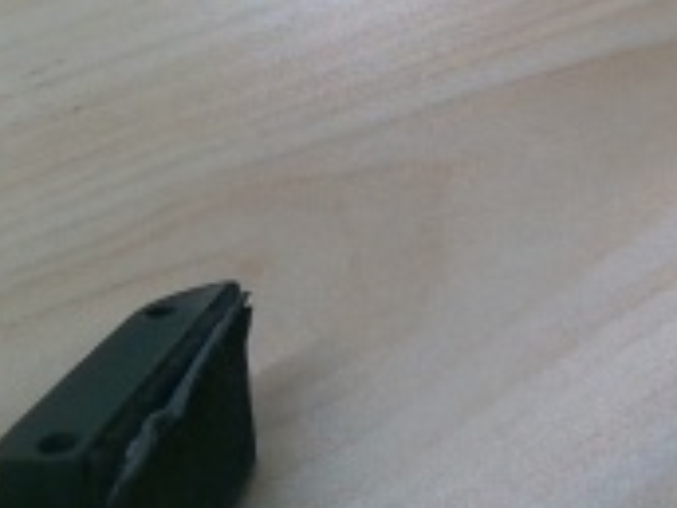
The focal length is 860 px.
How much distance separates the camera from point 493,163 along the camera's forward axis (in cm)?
12.5

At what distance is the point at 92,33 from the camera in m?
0.147

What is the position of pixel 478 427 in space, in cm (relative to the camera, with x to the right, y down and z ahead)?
(1.8, 2.2, 10.5)

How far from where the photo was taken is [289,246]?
12.2 cm

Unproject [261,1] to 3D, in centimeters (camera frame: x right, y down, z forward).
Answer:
(-1.2, -4.2, 14.7)

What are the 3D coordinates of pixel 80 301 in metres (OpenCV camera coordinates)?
(-0.034, 0.006, 0.121)

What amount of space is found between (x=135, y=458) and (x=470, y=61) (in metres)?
0.089

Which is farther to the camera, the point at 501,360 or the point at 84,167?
the point at 84,167

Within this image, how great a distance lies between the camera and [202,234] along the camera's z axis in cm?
12.5

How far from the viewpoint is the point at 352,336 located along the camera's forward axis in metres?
0.114

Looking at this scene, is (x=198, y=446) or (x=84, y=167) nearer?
(x=198, y=446)

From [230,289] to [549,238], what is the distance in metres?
0.048

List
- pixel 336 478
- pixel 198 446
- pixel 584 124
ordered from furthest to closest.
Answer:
pixel 584 124, pixel 336 478, pixel 198 446

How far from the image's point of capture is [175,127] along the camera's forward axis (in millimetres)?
135

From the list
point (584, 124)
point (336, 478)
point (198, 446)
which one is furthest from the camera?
point (584, 124)

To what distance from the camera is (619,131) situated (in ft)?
0.411

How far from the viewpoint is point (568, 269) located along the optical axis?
0.114m

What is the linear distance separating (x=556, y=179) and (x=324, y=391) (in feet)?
0.150

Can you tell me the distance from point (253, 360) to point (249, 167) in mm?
31

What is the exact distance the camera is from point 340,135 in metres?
0.131

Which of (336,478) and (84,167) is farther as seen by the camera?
(84,167)

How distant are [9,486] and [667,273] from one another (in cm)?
8.4

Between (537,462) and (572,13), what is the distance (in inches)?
3.02
